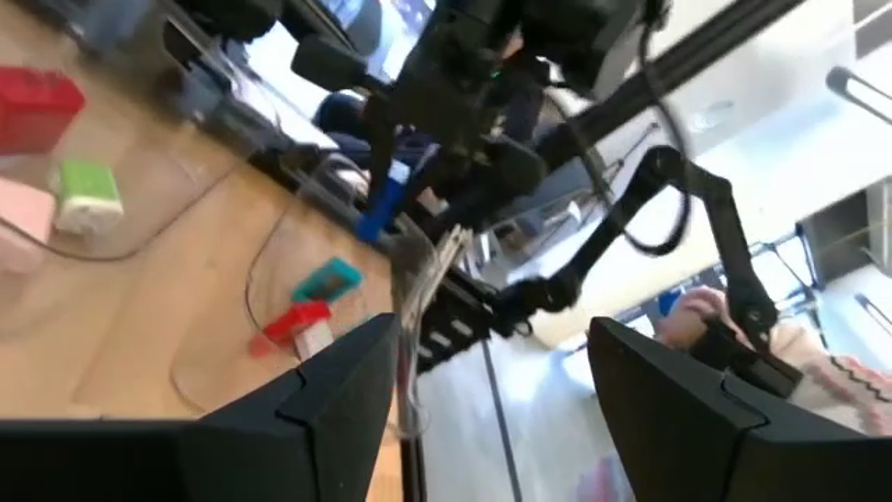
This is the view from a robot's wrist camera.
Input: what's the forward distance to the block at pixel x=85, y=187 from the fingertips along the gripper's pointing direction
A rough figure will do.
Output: approximately 0.20 meters
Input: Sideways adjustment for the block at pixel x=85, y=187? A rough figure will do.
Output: 0.25 meters to the left
